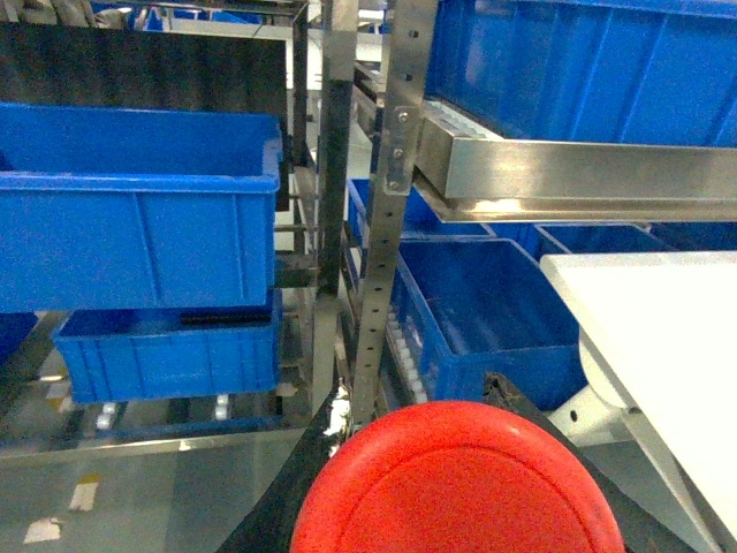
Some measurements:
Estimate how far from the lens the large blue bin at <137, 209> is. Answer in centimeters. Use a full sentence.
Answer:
The large blue bin at <137, 209> lies at roughly 45.4 cm from the camera.
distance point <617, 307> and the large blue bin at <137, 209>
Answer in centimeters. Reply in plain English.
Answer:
Straight-line distance, point <617, 307> to the large blue bin at <137, 209>: 55.7 cm.
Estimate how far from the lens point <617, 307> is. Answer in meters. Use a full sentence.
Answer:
The distance from the camera to point <617, 307> is 0.576 m.
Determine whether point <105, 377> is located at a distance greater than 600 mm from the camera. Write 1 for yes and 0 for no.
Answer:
1
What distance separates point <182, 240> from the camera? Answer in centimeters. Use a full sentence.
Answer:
Looking through the camera, point <182, 240> is about 49.2 cm away.
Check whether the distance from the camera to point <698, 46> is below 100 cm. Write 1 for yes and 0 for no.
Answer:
1
